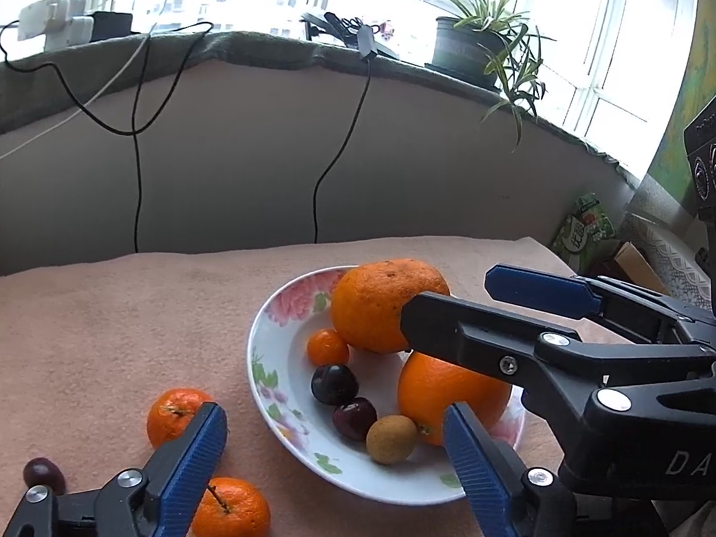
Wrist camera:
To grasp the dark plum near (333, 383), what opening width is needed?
The dark plum near (333, 383): about 2.7 cm.
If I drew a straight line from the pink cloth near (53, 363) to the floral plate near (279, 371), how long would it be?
approx 15.8 cm
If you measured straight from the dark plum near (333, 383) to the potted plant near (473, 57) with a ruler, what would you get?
56.6 cm
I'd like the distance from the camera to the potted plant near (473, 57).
43.2 cm.
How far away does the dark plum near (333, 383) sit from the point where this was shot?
Around 19.2 cm.
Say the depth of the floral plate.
19.6 cm from the camera.
